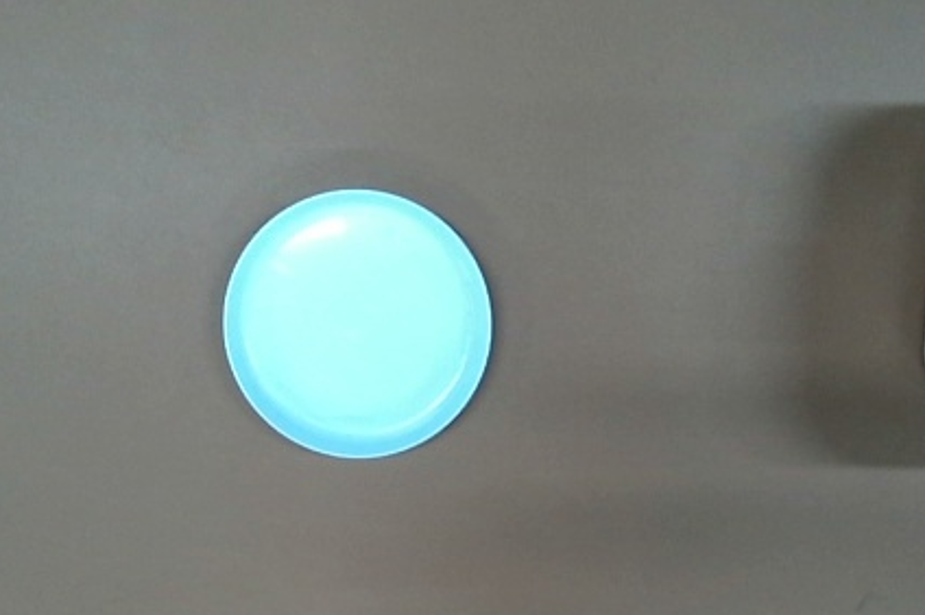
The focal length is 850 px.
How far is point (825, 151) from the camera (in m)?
0.587
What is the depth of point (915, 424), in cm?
62.4
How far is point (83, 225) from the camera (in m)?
0.587
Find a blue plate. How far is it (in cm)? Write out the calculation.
Position in the image: (358, 323)
Edges: (357, 190), (357, 459)
Span in pixels = 459 − 190 = 269 px
Physical span ≈ 18.6 cm
Depth = focal length × physical span ÷ span in pixels = 850 × 18.6 ÷ 269 = 58.8 cm
